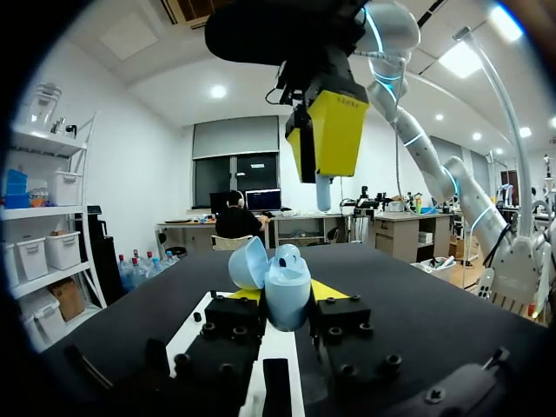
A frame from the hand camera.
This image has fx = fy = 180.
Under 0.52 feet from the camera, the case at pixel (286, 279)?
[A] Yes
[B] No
A
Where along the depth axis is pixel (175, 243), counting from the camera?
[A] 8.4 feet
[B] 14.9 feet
A
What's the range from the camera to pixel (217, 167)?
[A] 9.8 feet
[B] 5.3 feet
A
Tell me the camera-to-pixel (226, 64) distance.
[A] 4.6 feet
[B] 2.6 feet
A
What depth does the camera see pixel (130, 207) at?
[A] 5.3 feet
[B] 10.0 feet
A
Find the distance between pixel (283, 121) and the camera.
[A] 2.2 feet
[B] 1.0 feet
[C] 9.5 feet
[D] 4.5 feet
C
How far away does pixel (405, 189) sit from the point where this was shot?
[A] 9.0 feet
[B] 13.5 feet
A
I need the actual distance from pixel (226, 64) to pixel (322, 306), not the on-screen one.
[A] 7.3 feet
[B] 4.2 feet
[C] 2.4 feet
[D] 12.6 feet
A
